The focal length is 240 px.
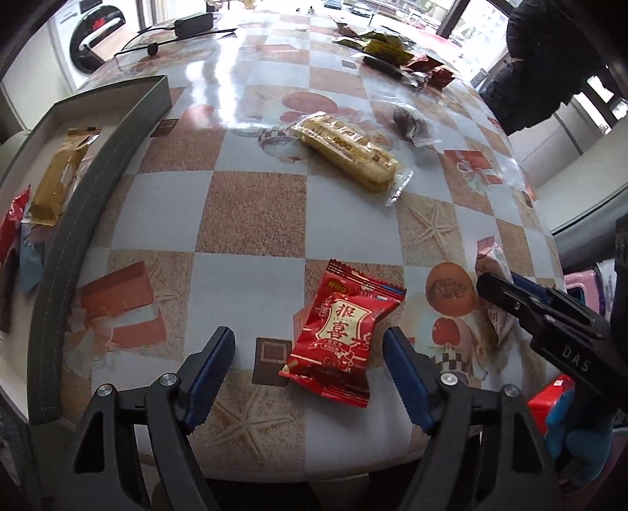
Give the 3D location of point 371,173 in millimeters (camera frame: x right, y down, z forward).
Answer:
(44, -67, 156)

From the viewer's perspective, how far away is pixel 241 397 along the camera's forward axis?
0.356 feet

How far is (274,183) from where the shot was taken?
0.155 meters

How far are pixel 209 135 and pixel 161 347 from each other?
0.158 m

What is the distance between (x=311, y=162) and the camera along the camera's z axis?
0.166 metres

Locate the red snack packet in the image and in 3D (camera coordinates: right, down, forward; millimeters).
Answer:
(341, 332), at (16, 31, 112)

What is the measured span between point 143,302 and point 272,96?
20.6 centimetres

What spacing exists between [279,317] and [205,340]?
1.69 inches

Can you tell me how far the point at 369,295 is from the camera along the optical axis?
4.86 inches

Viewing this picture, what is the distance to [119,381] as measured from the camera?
0.097 m

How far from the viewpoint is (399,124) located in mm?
194

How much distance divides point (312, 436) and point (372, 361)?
0.054 meters

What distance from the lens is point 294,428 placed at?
107 mm

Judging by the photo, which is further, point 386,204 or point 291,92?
point 291,92

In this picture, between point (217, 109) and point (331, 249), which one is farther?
point (217, 109)

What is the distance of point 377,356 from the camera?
129mm

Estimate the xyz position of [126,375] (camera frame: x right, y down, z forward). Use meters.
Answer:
(-0.105, 0.062, 0.100)

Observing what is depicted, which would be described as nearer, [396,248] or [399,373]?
[399,373]
